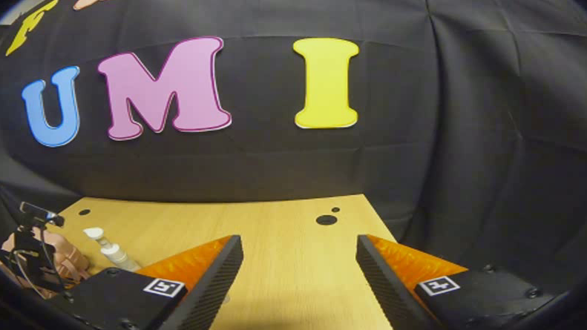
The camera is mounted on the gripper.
- farthest of the spot at pixel 414,95 and the spot at pixel 153,290: the spot at pixel 414,95
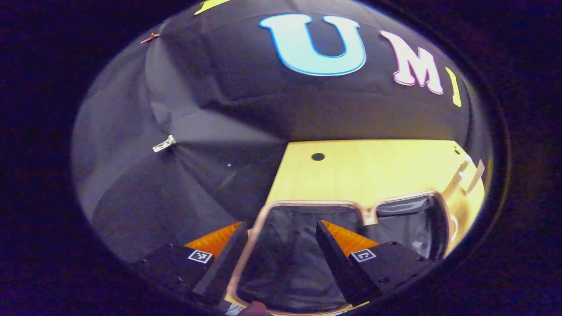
- farthest of the suitcase @ 307,204 and the wooden table @ 373,171: the wooden table
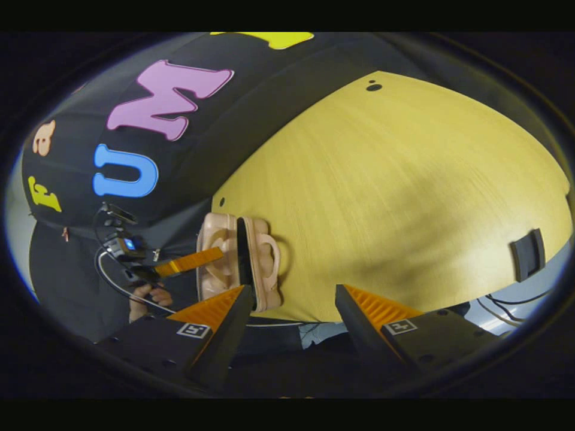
- farthest of the spot at pixel 190,121 and the spot at pixel 197,324: the spot at pixel 190,121
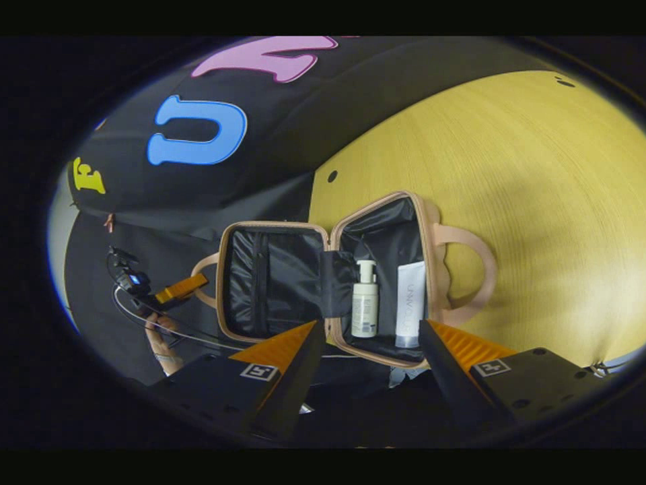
- farthest of the pump bottle @ 364,300 and the case @ 431,236: the pump bottle
